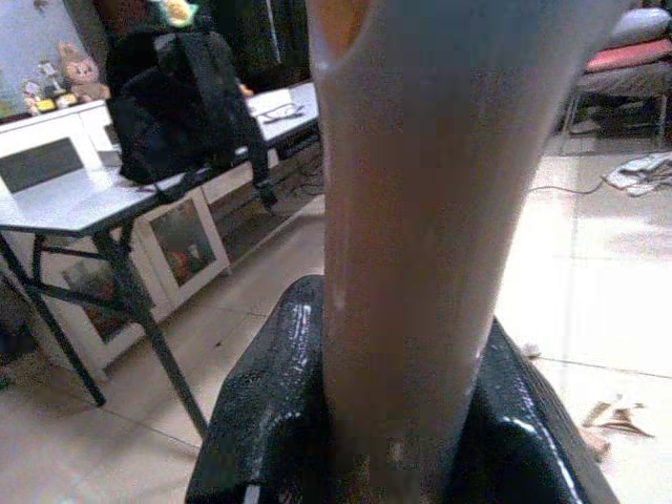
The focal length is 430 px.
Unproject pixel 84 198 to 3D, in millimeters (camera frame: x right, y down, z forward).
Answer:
(-532, -108, 894)

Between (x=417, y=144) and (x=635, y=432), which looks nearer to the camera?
(x=417, y=144)

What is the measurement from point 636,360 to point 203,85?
44.23 inches

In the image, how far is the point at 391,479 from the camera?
2.37 inches

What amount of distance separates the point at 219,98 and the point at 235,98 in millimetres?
32

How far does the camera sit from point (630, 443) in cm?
84.3

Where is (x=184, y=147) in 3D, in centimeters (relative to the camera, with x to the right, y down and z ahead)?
(-30.7, -20.4, 84.8)

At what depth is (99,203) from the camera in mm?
824

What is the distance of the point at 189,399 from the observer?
916 millimetres

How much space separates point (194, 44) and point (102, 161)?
0.625m

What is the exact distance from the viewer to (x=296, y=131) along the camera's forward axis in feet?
3.657

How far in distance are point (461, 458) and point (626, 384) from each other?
1.128m

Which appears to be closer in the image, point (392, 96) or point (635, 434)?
point (392, 96)

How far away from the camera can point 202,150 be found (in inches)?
33.62

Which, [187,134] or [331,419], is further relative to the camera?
[187,134]

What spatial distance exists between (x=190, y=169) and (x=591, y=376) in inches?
39.76

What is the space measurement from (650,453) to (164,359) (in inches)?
37.97

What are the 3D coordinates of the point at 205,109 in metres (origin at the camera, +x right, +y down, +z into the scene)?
(-0.249, -0.262, 0.797)

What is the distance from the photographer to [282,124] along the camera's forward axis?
1.170 m

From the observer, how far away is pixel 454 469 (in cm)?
6.2

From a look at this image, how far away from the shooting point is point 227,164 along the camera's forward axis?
0.859 metres
